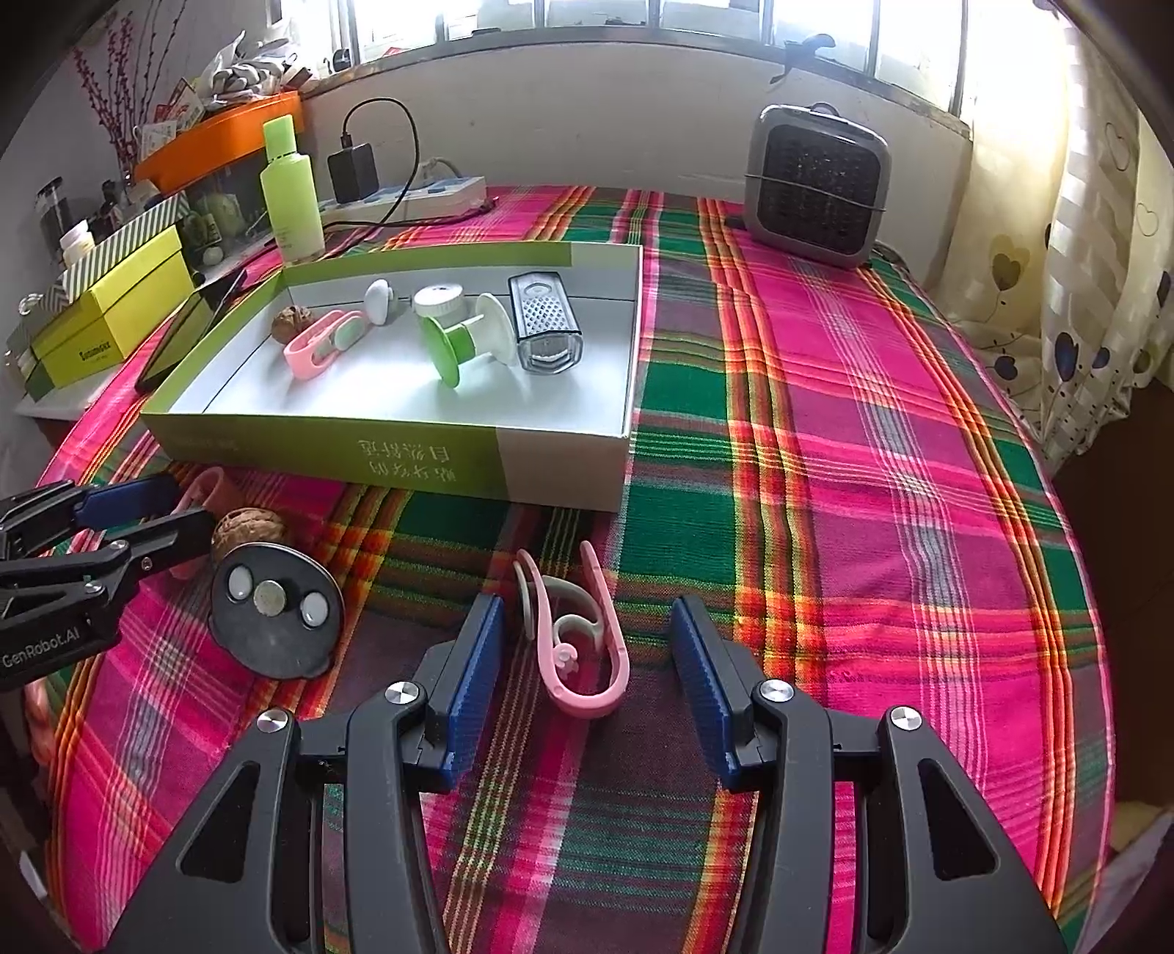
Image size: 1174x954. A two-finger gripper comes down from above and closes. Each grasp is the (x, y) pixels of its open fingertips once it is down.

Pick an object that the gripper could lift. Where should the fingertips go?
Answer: [[214, 671], [332, 539]]

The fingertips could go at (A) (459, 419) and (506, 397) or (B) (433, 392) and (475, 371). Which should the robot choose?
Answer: B

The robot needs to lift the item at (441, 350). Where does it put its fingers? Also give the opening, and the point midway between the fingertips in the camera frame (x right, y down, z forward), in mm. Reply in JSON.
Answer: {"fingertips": [[420, 385], [468, 360]], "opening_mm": 25, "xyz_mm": [-60, -52, 186]}

